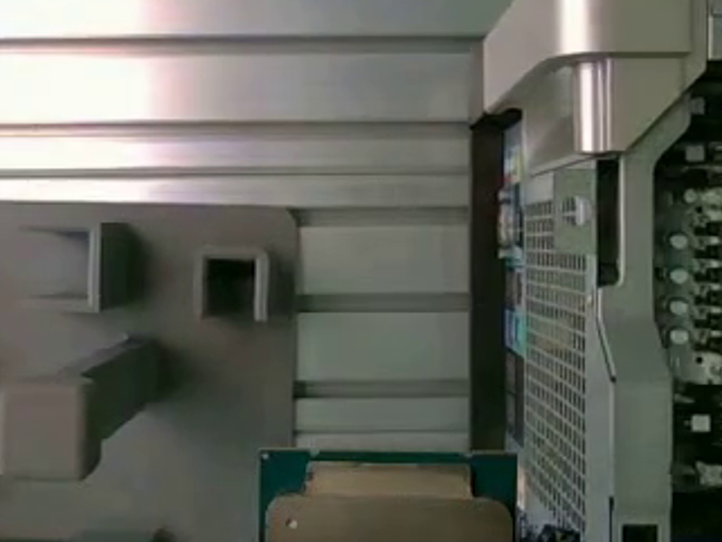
> How far away does the slatted table at (156, 21) sit from the point where this was shot? Tell me briefly.
Looks like 41 cm.
> Estimate the camera's range to the spot at (271, 282). Answer in a sentence.
That's 37 cm.
> How far back from the spot at (534, 423) is the spot at (138, 160) along the optical axis? Tell me briefly.
7 cm more distance.
> I need the actual distance from the spot at (138, 160) to the slatted table at (156, 21), not the on-screen one. Tell me briefly.
~7 cm
> I'd like the distance from the camera to the spot at (230, 73). Answer in a sentence.
Its depth is about 41 cm.
> The spot at (84, 250) — depth? Tell me briefly.
Approximately 40 cm.
